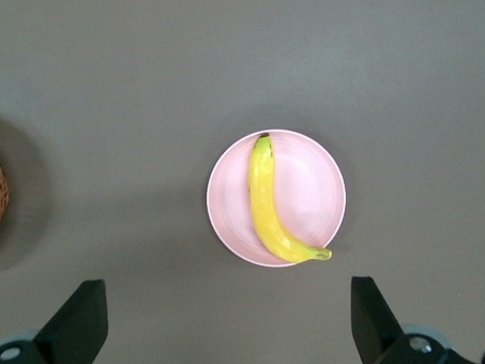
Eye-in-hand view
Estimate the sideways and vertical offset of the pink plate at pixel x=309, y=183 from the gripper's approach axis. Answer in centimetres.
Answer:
Right by 9.2cm; down by 6.2cm
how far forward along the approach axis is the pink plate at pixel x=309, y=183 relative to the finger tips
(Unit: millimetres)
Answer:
431mm
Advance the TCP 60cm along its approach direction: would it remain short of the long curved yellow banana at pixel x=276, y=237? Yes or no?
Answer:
No
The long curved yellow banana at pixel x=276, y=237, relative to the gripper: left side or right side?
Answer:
Right
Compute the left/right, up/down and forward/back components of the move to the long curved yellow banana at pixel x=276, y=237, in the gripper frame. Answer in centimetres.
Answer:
Right by 4.3cm; down by 13.2cm; forward by 40.4cm
